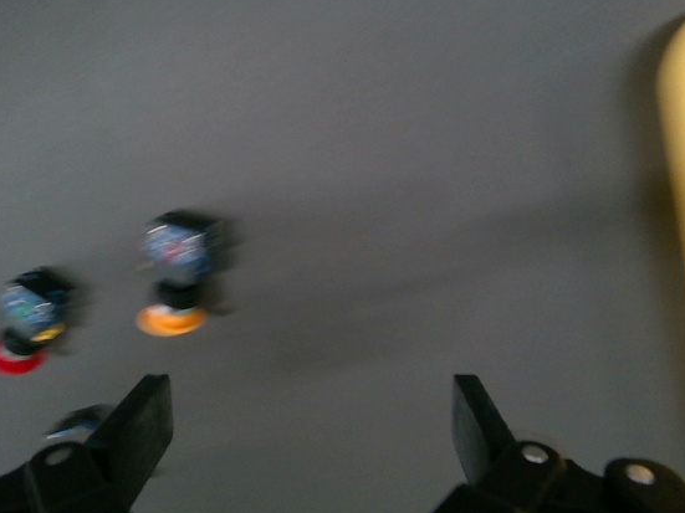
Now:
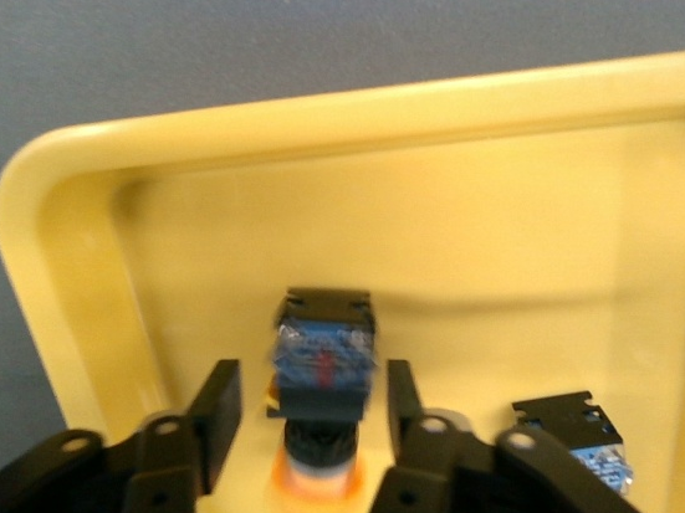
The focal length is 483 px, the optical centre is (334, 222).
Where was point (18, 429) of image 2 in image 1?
[571, 275]
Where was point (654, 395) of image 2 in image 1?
out of view
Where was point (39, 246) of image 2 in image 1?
out of view
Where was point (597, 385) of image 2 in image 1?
out of view
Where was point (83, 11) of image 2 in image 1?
out of view
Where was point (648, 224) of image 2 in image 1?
out of view
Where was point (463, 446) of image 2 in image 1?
on the gripper
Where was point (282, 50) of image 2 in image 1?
out of view
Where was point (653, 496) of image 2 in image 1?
out of view
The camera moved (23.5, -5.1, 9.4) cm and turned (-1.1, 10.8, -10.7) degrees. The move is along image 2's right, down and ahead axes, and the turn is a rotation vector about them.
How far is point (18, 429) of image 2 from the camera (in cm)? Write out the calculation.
Match in image 1: (571, 275)
Lens distortion: small
Without the rotation = (571, 275) rotated by (1.1, -10.8, 10.7) degrees = (455, 294)
Shift in x = 455 − 18 = 437 px
Pixels from centre = 455 − 334 = 121 px
Depth = (focal length × move right − pixels from centre × move ahead) / shift = (483 × 23.5 − 121 × 9.4) / 437 = (11350.5 − 1137.4) / 437 = 10213.1 / 437 = 23.4 cm
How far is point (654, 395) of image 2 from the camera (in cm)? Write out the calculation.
Match in image 1: out of view, so can't triangulate
Depth ≈ 19.9 cm
